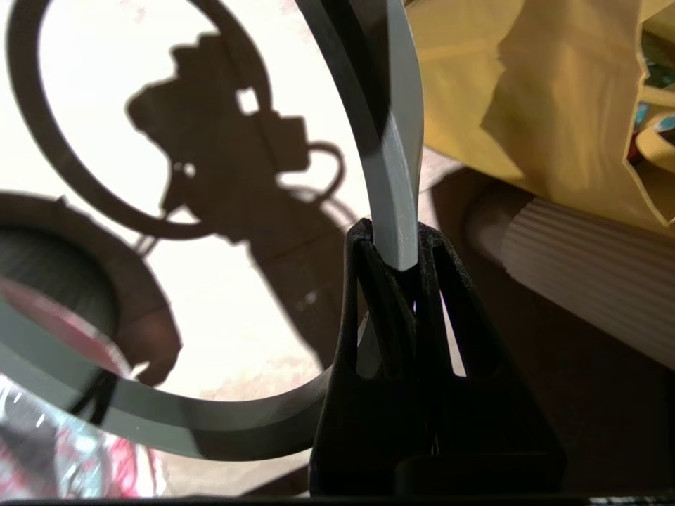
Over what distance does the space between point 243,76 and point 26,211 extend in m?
0.264

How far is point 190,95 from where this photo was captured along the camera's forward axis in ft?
1.625

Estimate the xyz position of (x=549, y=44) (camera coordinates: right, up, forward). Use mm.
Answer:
(144, 142, 301)

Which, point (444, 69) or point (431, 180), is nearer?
point (444, 69)

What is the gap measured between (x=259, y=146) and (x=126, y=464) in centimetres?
34.2

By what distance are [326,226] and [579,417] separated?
626 millimetres

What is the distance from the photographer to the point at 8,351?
0.707 feet

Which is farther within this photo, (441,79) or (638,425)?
(638,425)

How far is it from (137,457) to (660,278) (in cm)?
43.4

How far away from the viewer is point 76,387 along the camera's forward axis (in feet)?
0.714

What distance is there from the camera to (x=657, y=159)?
379 mm

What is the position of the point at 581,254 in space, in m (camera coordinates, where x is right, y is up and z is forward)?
(0.244, -0.001, 0.439)

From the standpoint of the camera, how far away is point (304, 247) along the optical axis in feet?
1.915

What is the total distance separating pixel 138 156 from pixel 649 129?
49.3cm

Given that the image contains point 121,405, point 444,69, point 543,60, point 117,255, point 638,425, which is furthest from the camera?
point 638,425

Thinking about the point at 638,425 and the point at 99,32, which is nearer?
the point at 99,32

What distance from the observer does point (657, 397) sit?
2.827 feet

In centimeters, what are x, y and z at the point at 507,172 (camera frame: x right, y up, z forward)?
(18.6, 8.8, 48.9)

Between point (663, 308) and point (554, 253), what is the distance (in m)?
0.125

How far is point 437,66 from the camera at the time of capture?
435 millimetres

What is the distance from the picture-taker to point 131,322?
0.555 m

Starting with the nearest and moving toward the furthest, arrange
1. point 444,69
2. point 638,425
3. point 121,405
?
point 121,405
point 444,69
point 638,425

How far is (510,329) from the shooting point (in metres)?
0.710
